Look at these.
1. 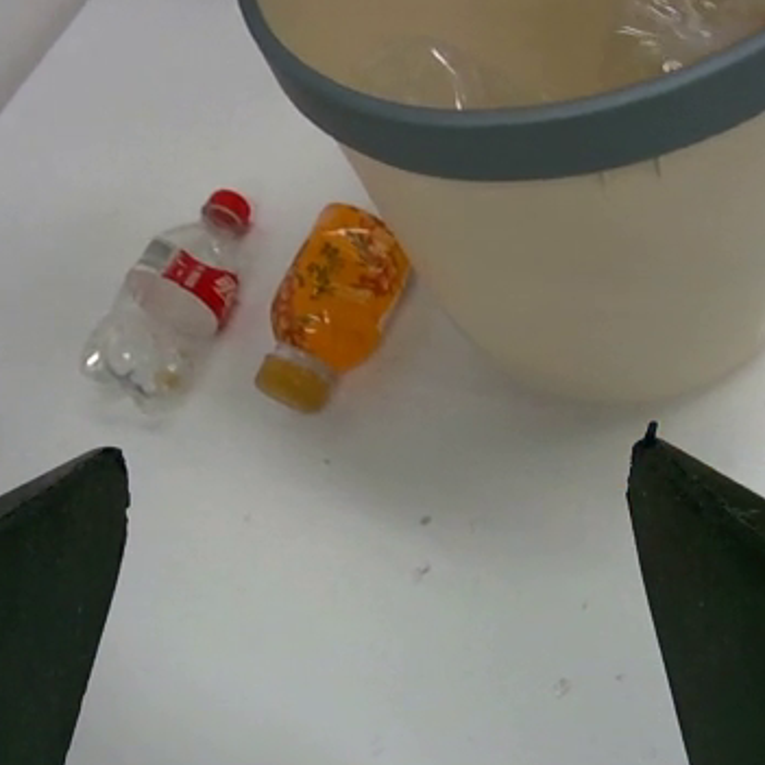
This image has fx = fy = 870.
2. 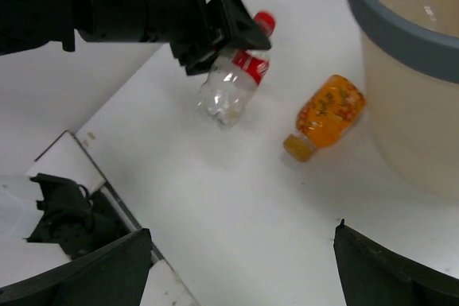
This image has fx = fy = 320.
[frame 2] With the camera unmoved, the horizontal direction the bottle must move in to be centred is left.
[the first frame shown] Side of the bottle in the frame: left.
